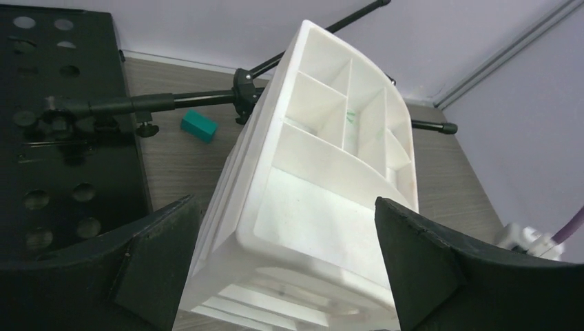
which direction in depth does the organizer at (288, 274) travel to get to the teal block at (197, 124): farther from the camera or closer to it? Farther.
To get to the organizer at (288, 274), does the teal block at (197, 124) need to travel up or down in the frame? Down.
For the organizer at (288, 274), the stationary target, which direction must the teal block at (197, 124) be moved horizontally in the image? Right.
